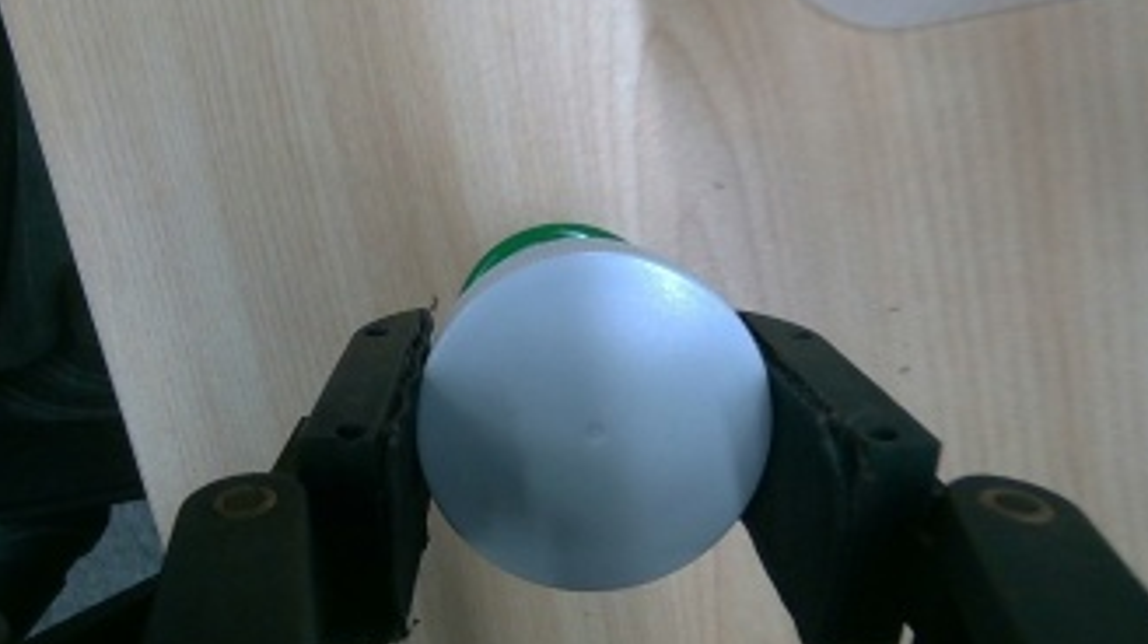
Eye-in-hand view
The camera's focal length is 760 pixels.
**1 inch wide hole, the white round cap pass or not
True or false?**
false

